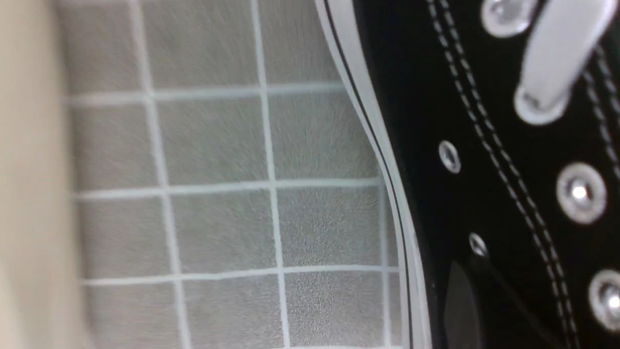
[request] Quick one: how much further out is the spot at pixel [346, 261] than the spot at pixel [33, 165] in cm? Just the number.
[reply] 3.2
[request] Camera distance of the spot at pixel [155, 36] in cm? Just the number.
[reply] 19.6
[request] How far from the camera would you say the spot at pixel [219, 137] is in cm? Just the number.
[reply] 20.4
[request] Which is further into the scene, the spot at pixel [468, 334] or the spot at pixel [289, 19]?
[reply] spot at pixel [289, 19]
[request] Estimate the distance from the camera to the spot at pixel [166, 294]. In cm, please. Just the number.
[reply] 22.1
